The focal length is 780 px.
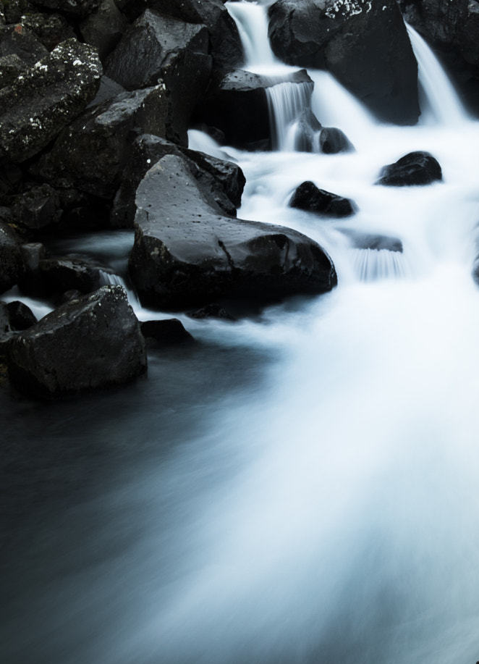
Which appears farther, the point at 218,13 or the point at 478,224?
the point at 218,13

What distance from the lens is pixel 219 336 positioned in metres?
13.1

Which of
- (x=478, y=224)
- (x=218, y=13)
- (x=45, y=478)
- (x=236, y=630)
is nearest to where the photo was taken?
(x=236, y=630)

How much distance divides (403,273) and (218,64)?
8.17 metres

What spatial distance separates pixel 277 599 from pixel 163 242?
262 inches

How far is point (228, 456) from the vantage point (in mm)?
10495

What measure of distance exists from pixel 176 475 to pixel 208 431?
1030mm

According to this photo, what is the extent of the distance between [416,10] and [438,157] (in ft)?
21.5

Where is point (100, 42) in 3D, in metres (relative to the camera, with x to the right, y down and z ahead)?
(-3.04, -6.47, 17.35)

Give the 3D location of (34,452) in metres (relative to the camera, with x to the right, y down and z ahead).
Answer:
(-2.45, 1.43, 10.21)

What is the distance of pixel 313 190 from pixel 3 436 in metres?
8.33

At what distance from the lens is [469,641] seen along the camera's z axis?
7356 mm

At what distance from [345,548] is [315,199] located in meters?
8.95

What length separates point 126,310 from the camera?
11485mm

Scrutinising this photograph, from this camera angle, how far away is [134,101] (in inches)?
621

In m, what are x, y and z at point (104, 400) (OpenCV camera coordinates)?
(-1.81, 0.91, 11.30)

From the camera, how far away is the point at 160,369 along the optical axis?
12095 millimetres

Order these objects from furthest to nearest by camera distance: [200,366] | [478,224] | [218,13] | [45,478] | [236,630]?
[218,13]
[478,224]
[200,366]
[45,478]
[236,630]

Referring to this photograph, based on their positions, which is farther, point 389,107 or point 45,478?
point 389,107

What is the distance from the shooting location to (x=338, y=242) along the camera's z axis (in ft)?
50.2

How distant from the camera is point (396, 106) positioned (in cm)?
2017

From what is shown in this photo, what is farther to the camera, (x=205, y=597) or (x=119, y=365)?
(x=119, y=365)

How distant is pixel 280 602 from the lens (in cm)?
812
